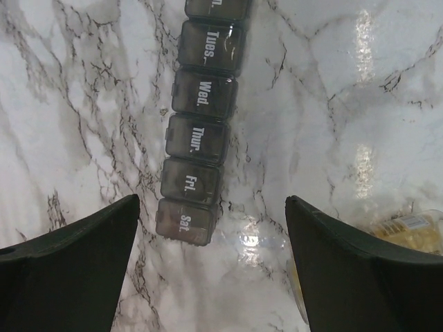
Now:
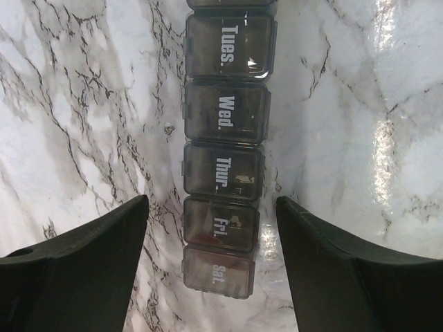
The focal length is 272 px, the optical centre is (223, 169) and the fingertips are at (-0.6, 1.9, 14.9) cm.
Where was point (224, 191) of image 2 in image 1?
[196, 154]
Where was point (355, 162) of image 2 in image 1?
[306, 137]
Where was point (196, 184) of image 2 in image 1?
[175, 147]
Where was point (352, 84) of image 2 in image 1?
[302, 78]
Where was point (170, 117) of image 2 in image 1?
[165, 101]
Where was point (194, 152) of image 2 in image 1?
[177, 122]
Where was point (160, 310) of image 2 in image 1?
[146, 271]
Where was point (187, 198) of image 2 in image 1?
[167, 159]
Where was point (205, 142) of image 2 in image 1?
[186, 115]
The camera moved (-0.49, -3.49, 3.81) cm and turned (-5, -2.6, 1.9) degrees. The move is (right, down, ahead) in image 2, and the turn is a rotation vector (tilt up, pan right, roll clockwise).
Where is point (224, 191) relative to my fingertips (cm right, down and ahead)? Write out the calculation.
Match in image 1: (196, 154)
Lens distortion: small
Without the rotation = (196, 154) rotated by (5, 2.6, -1.9) degrees = (207, 131)
Disparity in y = 131 - 191 = -60 px
Pixels from centre = 131 - 169 = -38 px
Depth = (focal length * move down - pixels from centre * move ahead) / disparity = (272 * (-3.49) - (-38) * 3.81) / (-60) = (-949.28 - (-144.78)) / (-60) = -804.5 / (-60) = 13.4 cm
Right of the camera = (x - centre x) * depth / focal length = (224 - 223) * 13.4 / 272 = 0.0 cm
Down from the camera = (y - centre y) * depth / focal length = (191 - 169) * 13.4 / 272 = 1.1 cm
Offset = (right, down, depth) - fingertips = (0.0, 1.1, 13.4) - (-0.6, 1.9, 14.9) = (0.6, -0.8, -1.5) cm
Between the fingers? maybe
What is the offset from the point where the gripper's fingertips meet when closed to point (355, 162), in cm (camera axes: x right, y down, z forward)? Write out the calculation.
Match in image 1: (306, 137)
Lens distortion: small
Without the rotation = (306, 137) rotated by (5, 2.6, -1.9) degrees = (319, 109)
Disparity in y = 109 - 162 = -53 px
Pixels from centre = 109 - 169 = -60 px
Depth = (focal length * move down - pixels from centre * move ahead) / disparity = (272 * (-3.49) - (-60) * 3.81) / (-53) = (-949.28 - (-228.6)) / (-53) = -720.68 / (-53) = 13.6 cm
Right of the camera = (x - centre x) * depth / focal length = (355 - 223) * 13.6 / 272 = 6.6 cm
Down from the camera = (y - centre y) * depth / focal length = (162 - 169) * 13.6 / 272 = -0.4 cm
Offset = (right, down, depth) - fingertips = (6.6, -0.4, 13.6) - (-0.6, 1.9, 14.9) = (7.2, -2.3, -1.3) cm
Between the fingers? no
